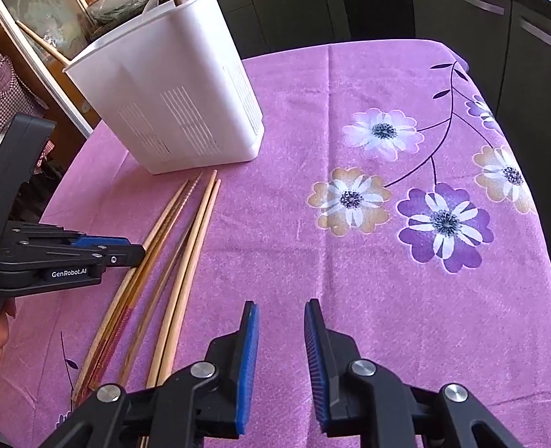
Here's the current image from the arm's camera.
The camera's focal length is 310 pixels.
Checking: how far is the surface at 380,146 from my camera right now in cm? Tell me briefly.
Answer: It's 24.9 cm away.
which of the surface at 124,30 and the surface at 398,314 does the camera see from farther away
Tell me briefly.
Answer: It would be the surface at 124,30.
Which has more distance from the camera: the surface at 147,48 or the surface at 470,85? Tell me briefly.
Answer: The more distant is the surface at 470,85.
